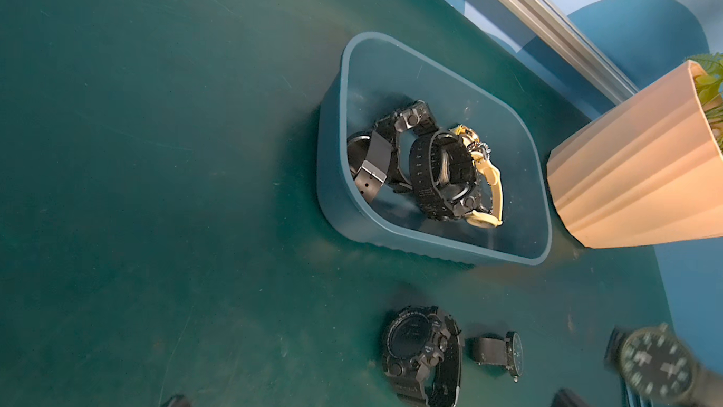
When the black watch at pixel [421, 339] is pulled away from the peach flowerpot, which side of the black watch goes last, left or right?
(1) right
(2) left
1
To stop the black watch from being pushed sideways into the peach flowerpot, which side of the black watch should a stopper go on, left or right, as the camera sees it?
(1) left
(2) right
2
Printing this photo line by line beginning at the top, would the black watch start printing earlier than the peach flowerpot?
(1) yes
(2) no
2
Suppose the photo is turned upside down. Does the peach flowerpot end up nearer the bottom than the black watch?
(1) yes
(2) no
1
